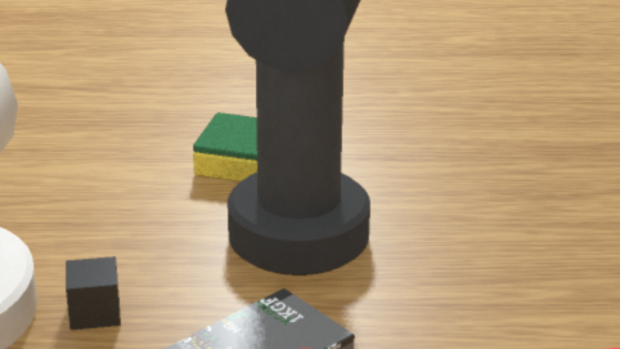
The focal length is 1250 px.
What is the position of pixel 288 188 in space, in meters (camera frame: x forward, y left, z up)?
(0.852, 0.014, -0.010)

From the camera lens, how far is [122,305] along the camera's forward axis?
833mm

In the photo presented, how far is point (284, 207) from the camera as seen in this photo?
0.86 meters

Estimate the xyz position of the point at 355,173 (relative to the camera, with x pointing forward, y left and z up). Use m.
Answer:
(0.988, -0.036, 0.001)

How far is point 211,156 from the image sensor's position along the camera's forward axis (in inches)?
38.14

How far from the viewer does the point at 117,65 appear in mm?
1158

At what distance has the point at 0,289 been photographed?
78.8 centimetres

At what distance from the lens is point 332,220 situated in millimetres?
861

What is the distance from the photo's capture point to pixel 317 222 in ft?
2.82

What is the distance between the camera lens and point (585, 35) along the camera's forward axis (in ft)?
4.03

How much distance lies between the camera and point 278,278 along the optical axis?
0.86m
